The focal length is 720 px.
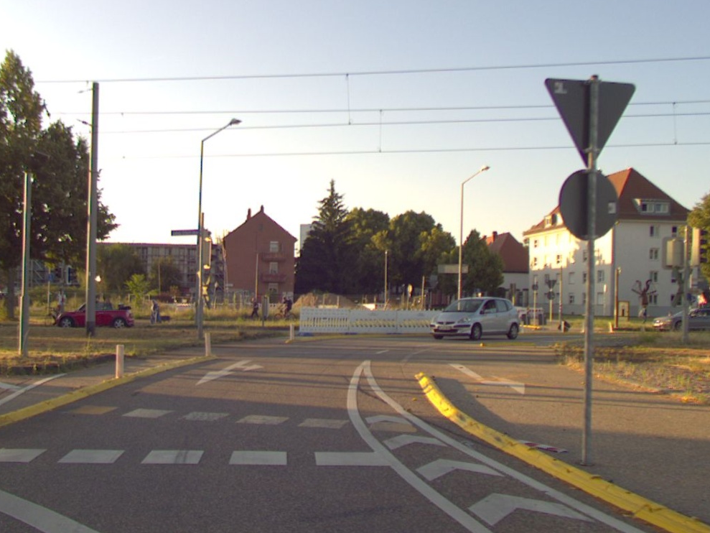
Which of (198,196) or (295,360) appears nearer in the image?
(295,360)

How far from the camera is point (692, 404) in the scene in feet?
33.0

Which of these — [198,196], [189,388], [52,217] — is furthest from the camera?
[52,217]

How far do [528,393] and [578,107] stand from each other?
5623 millimetres

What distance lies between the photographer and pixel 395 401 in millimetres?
9885

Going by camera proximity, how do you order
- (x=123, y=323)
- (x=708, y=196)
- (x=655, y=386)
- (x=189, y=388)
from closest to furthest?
(x=189, y=388)
(x=655, y=386)
(x=123, y=323)
(x=708, y=196)

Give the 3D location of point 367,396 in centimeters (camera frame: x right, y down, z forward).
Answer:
(15, 177, 1010)

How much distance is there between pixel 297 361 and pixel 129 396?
7010 mm

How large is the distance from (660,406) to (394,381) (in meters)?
4.05

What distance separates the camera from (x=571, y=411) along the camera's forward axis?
30.3 feet

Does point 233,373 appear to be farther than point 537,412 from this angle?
Yes

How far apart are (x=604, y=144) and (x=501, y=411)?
3809 mm

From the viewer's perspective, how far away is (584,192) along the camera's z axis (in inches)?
253

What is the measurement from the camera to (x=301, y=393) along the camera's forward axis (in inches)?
412

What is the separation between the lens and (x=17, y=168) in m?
36.9

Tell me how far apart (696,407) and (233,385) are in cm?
637

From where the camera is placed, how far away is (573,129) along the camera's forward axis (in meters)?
6.48

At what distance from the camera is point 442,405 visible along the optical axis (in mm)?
9110

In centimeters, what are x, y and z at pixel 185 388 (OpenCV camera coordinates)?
(-264, 185, 1087)

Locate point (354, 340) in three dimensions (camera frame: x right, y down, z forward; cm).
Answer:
(-10, 262, 2600)

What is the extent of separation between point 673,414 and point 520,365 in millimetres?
6900

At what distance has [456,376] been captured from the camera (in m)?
13.3

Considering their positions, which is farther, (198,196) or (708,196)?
(708,196)
